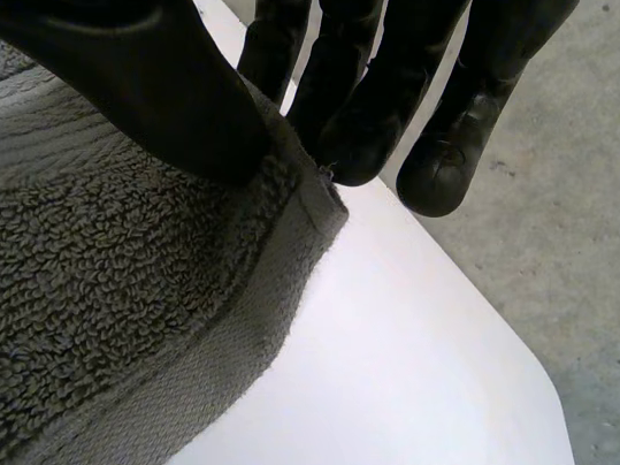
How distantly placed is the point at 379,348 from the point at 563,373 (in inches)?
14.48

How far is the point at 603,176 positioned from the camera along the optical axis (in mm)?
463

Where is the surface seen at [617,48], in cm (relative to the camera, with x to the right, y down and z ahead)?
(28.4, -17.0, 42.4)

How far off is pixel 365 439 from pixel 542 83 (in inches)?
15.43

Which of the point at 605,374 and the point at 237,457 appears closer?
the point at 237,457

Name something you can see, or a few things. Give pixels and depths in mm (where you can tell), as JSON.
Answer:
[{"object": "grey floor", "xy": [594, 203], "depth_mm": 474}, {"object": "towel", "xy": [77, 295]}]

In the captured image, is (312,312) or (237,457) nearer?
(237,457)

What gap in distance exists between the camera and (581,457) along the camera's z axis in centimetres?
57.3

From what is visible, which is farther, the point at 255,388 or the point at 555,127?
the point at 555,127

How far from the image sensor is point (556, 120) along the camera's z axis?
0.46 meters

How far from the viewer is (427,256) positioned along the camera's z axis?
1.599 feet

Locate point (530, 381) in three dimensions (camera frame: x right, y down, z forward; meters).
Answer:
(0.224, 0.151, 0.471)

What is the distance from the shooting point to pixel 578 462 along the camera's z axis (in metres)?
0.58

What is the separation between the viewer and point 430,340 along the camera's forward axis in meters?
0.36

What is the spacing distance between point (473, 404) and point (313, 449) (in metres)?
0.18

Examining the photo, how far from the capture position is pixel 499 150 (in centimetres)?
48.7

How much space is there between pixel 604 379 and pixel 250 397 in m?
0.50

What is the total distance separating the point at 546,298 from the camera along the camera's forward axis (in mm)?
523
